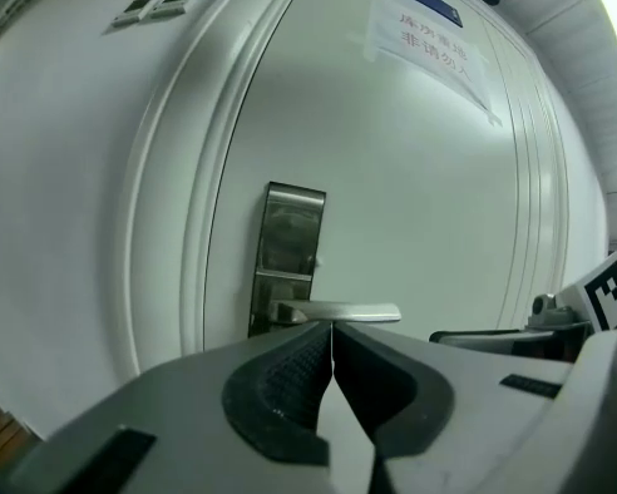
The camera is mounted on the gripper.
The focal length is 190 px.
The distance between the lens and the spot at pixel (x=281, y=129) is 20.8 centimeters.
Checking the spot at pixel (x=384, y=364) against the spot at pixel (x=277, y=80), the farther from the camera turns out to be the spot at pixel (x=277, y=80).
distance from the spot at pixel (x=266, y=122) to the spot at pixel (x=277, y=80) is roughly 6.8 centimeters
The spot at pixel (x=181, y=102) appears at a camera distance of 16.8 centimeters.
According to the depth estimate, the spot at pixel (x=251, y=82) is 19.6 centimeters from the camera.
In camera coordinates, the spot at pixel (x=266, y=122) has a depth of 20.5 centimeters.
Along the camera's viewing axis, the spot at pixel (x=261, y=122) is 20.4 centimeters out.
